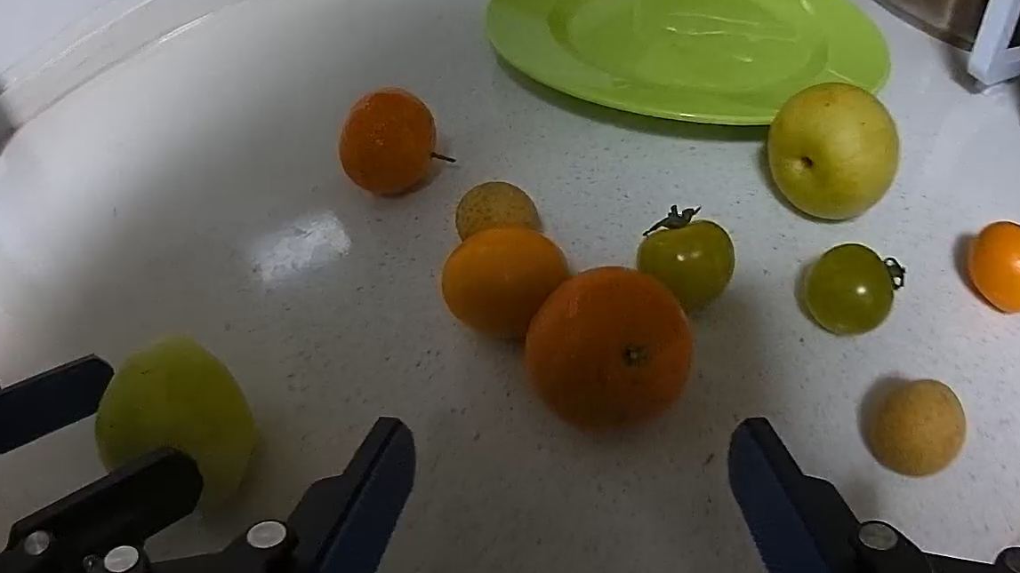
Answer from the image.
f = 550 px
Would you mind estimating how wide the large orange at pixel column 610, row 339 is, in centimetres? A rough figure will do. 4
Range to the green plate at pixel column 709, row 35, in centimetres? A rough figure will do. 28
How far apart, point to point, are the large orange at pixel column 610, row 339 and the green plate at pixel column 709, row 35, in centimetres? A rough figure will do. 23
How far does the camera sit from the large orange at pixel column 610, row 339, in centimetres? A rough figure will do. 13
